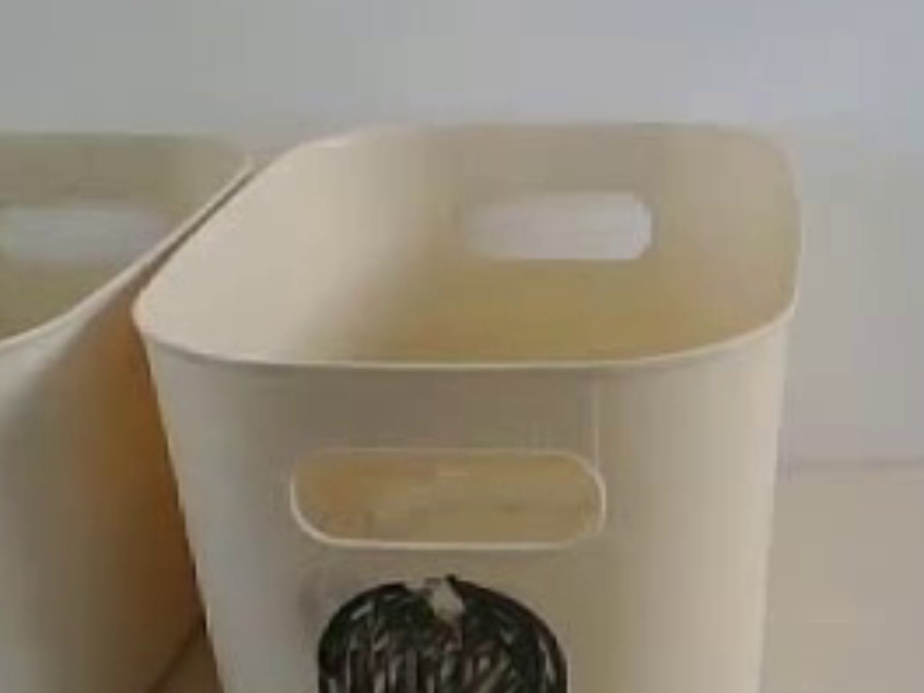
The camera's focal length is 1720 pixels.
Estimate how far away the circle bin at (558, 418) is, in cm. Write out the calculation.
Actual size ≈ 15.7 cm
Edges: (176, 470), (775, 470)
Apparent size = 775 − 176 = 599 px
Depth = focal length × actual size / apparent size = 1720 × 15.7 / 599 = 45.1 cm
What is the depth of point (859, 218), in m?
0.647
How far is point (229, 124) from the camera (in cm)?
64.2
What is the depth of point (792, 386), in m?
0.683
